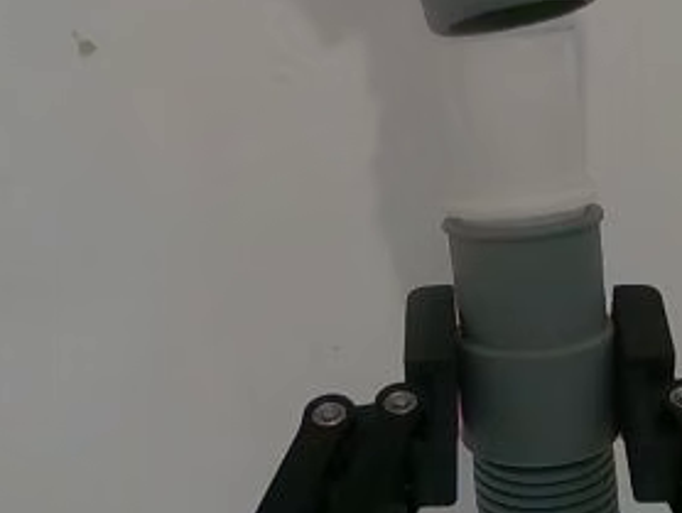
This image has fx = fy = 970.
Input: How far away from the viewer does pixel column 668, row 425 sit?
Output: The range from the camera to pixel column 668, row 425 is 14.0 cm.
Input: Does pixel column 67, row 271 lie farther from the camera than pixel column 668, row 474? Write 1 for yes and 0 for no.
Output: 1
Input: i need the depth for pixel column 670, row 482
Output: The distance from the camera to pixel column 670, row 482 comes out to 14.0 cm.
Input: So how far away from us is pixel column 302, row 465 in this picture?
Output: From the look of it, pixel column 302, row 465 is 13.7 cm from the camera.
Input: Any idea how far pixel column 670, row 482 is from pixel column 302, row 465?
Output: The Euclidean distance from pixel column 670, row 482 to pixel column 302, row 465 measures 5.4 cm.
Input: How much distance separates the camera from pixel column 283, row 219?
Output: From where the picture was taken, pixel column 283, row 219 is about 25.3 cm away.
